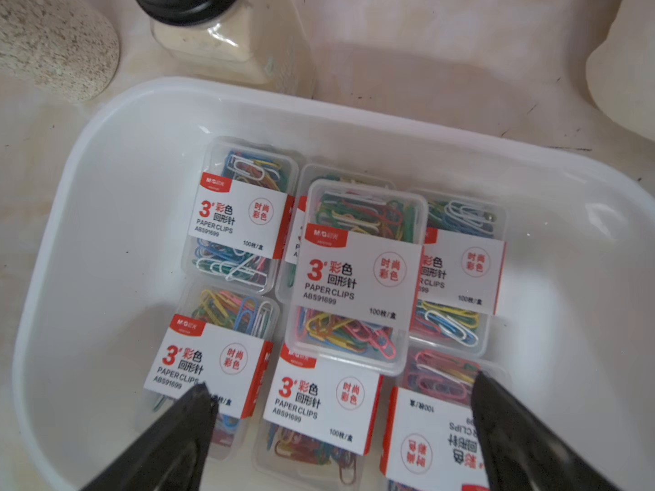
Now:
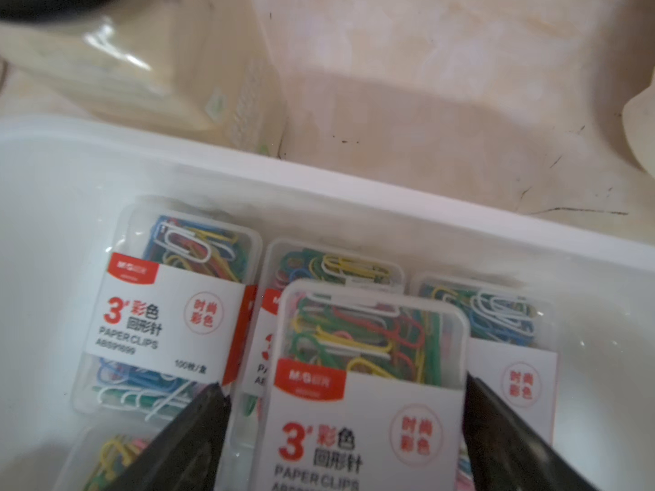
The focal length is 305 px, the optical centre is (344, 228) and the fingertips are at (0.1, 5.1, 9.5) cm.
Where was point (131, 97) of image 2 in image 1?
[225, 63]
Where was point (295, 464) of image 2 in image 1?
[317, 282]
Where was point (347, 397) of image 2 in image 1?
[348, 245]
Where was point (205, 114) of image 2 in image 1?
[264, 73]
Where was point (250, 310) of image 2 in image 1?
[290, 213]
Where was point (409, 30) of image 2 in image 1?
[415, 4]
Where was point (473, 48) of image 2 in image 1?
[467, 16]
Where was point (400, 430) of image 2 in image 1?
[380, 266]
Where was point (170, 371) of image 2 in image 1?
[240, 247]
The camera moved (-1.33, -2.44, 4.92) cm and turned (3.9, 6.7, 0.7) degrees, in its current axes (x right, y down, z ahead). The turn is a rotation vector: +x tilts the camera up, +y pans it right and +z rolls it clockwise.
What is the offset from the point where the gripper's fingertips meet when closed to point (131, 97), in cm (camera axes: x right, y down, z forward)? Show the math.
Match in image 1: (225, 63)
Lens distortion: small
Without the rotation = (225, 63) rotated by (-3.9, -6.7, -0.7) degrees = (185, 83)
Disparity in x = 185 - 131 = 54 px
Pixels from centre = 185 - 344 = -159 px
Depth = (focal length * move right - pixels from centre * move ahead) / disparity = (305 * (-1.33) - (-159) * 4.92) / 54 = (-405.65 - (-782.28)) / 54 = 376.63 / 54 = 7.0 cm
Right of the camera: about -4.9 cm
Down from the camera: about -2.8 cm
Offset = (right, down, depth) - fingertips = (-4.9, -2.8, 7.0) - (0.1, 5.1, 9.5) = (-5.0, -7.9, -2.5) cm
Would closing now pinch that exact spot? no
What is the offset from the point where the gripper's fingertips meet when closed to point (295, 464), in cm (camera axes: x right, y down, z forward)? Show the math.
Match in image 1: (317, 282)
Lens distortion: small
Without the rotation = (317, 282) rotated by (-3.9, -6.7, -0.7) degrees = (281, 305)
Disparity in y = 305 - 464 = -159 px
Pixels from centre = 305 - 228 = 77 px
Depth = (focal length * move down - pixels from centre * move ahead) / disparity = (305 * (-2.44) - 77 * 4.92) / (-159) = (-744.2 - 378.84) / (-159) = -1123.04 / (-159) = 7.1 cm
Right of the camera: about -1.1 cm
Down from the camera: about 5.1 cm
Offset = (right, down, depth) - fingertips = (-1.1, 5.1, 7.1) - (0.1, 5.1, 9.5) = (-1.2, 0.0, -2.4) cm
Would closing now pinch that exact spot? maybe
